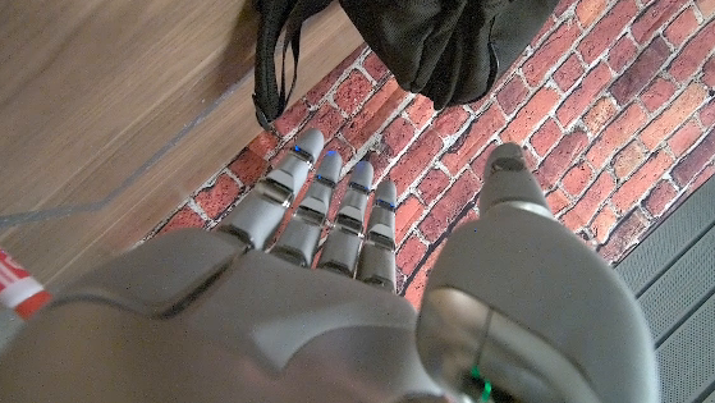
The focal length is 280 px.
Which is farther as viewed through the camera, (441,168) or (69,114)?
(441,168)

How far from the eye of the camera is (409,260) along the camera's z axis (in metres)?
0.677

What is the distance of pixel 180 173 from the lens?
494 mm

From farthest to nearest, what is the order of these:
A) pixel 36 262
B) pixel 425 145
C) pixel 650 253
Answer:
pixel 650 253
pixel 425 145
pixel 36 262

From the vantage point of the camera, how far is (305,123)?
2.071 feet

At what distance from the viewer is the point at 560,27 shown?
2.204 feet

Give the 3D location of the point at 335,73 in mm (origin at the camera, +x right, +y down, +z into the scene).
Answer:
(-46, -258, 625)

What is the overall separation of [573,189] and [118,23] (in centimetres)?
89.6

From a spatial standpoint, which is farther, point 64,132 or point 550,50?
point 550,50

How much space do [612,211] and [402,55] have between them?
81.6cm

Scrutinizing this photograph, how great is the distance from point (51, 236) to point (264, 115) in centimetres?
29.2

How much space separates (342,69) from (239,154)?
0.952 feet

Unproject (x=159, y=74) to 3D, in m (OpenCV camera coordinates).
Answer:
(-0.174, -0.103, 0.260)

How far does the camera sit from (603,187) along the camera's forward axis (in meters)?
0.722

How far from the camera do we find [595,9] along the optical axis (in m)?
0.675

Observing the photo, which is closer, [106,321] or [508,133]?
[106,321]

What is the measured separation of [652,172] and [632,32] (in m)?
0.339

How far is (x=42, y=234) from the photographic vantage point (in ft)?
1.119

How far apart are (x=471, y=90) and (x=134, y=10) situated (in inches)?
10.77

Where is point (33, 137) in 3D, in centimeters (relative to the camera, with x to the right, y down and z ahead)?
(-23.7, -4.3, 22.1)

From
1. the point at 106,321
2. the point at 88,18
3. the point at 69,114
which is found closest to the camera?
the point at 106,321

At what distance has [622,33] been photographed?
68.7 centimetres

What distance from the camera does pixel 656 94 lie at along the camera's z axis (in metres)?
0.695
